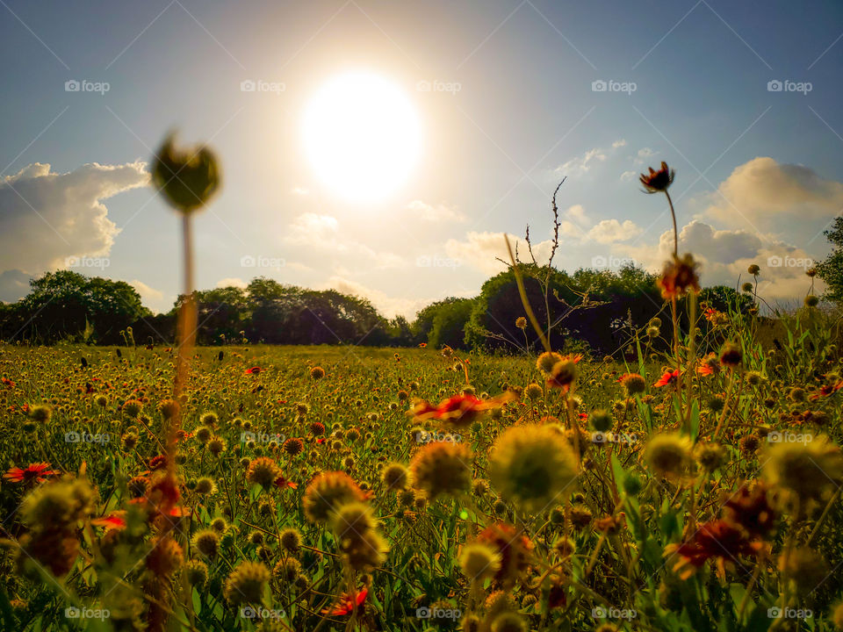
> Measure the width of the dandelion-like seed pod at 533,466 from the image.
Approx. 26 millimetres.
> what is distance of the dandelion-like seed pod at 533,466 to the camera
Approx. 161 millimetres.
